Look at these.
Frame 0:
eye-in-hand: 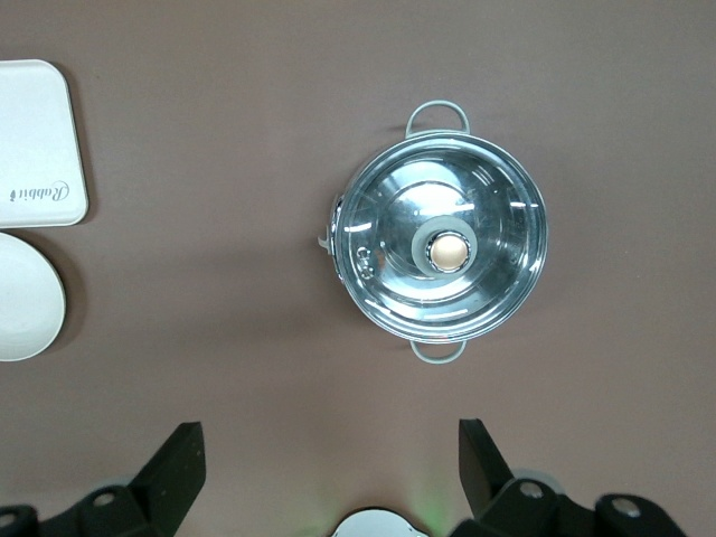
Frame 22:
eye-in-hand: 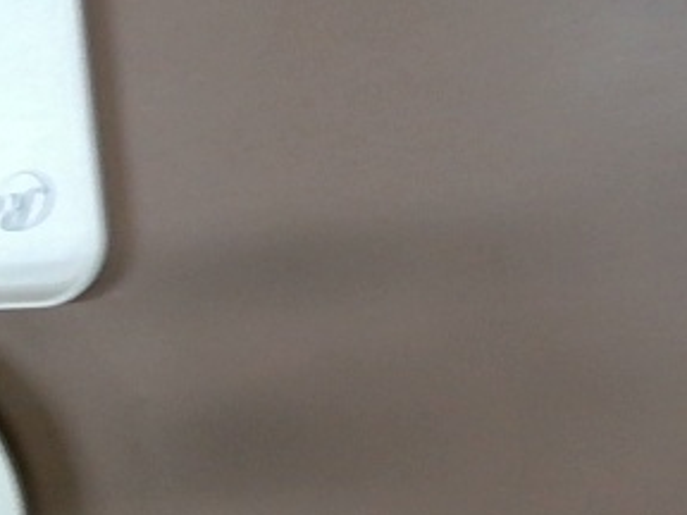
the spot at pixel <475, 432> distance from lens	406 mm
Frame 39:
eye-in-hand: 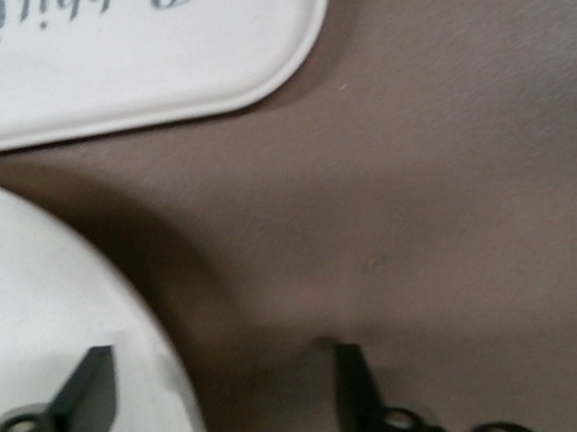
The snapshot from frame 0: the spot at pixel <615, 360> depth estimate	655 mm
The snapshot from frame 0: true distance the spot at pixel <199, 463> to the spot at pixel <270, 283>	501 mm
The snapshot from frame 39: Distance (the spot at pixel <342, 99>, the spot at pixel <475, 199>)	46 mm
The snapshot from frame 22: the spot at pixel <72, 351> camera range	439 mm
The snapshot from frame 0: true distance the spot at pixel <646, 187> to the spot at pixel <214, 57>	612 mm
